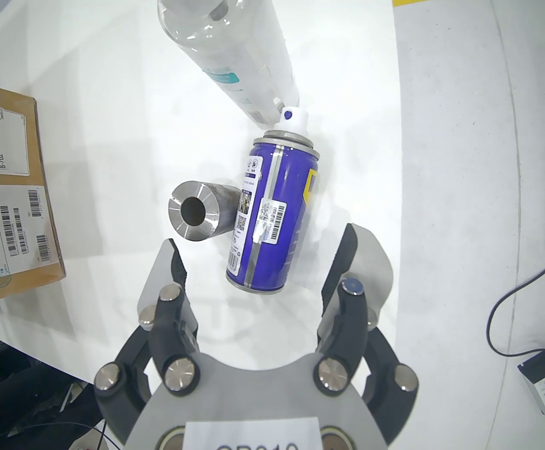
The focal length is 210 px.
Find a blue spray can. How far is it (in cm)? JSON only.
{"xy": [282, 161], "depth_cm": 11.5}
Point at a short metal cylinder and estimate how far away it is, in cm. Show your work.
Pixel: (213, 213)
Opposite edges: (198, 240), (206, 182)
Apparent span = √((206 - 198)² + (240 - 182)²) = 59 px
Actual span ≈ 3.6 cm
Distance from the camera = focal length × actual span / apparent span = 210 × 3.6 / 59 = 12.8 cm
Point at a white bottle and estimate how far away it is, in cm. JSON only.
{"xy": [235, 39], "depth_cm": 6.7}
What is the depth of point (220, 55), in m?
0.07
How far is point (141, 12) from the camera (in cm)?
17.4
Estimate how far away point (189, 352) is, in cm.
6.3
